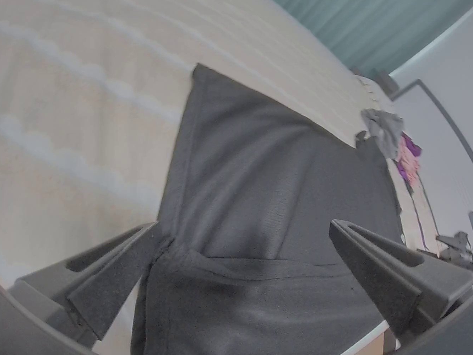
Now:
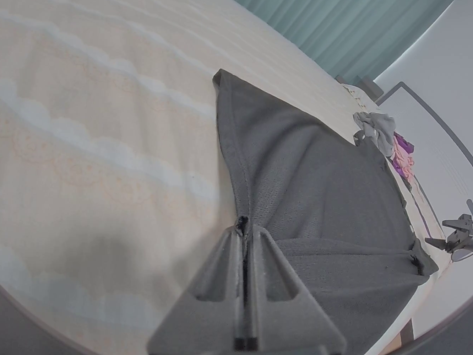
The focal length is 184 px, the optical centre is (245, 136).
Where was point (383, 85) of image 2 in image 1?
[399, 80]
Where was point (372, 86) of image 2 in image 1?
[388, 81]
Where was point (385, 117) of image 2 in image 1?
[394, 117]
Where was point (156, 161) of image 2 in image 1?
[108, 171]
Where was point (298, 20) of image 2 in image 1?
[315, 5]
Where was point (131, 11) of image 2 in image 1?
[116, 4]
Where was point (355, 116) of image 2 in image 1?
[363, 112]
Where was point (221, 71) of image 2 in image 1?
[197, 65]
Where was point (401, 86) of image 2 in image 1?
[418, 83]
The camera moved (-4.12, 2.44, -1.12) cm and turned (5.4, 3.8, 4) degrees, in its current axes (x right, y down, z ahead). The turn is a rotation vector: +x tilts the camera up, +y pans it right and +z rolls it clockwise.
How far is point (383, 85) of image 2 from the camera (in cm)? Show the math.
Same point in image 1: (399, 80)
Lens distortion: too large to triangulate
Depth by eye ≈ 168.5 cm
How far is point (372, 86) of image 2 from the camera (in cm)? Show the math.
Same point in image 1: (388, 81)
Lens distortion: too large to triangulate
Depth by eye ≈ 170.5 cm
